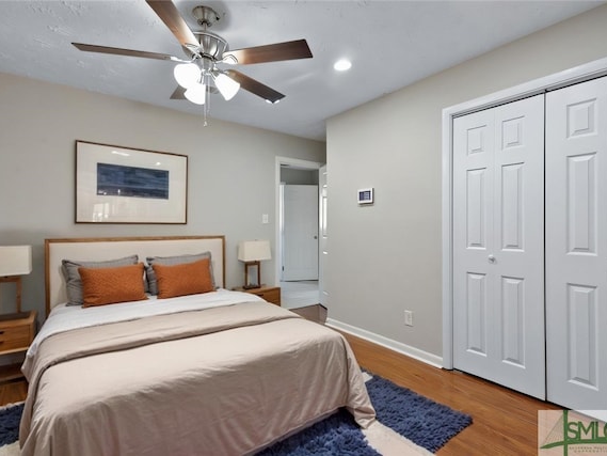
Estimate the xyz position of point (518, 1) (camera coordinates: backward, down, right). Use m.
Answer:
(-1.84, -1.33, 1.27)

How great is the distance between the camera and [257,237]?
4154mm

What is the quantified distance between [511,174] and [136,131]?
3462 mm

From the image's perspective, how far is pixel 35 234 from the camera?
280cm

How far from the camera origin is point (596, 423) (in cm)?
189

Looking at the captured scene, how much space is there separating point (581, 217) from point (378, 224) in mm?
1596

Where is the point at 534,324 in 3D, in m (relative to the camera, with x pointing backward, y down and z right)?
(-2.16, 0.67, 1.60)

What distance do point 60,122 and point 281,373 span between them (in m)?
3.00

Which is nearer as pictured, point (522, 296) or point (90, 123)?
point (522, 296)

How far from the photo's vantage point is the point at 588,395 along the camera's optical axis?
1.93 m

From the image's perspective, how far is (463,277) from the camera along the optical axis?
8.39 feet

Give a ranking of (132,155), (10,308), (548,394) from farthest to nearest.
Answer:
(132,155), (10,308), (548,394)

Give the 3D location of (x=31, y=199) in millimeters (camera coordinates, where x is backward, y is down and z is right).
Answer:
(-2781, -253, -2390)

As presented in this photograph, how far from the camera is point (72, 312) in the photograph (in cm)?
235

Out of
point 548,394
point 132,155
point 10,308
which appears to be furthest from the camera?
point 132,155

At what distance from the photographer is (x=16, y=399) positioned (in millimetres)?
2223

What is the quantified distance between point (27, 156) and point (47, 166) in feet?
0.50

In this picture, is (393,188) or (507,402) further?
(393,188)

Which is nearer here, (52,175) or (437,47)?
(437,47)

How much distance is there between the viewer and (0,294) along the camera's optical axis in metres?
2.64

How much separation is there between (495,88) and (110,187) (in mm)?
3508

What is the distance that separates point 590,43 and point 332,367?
8.34 feet

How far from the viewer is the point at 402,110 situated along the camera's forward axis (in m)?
2.97
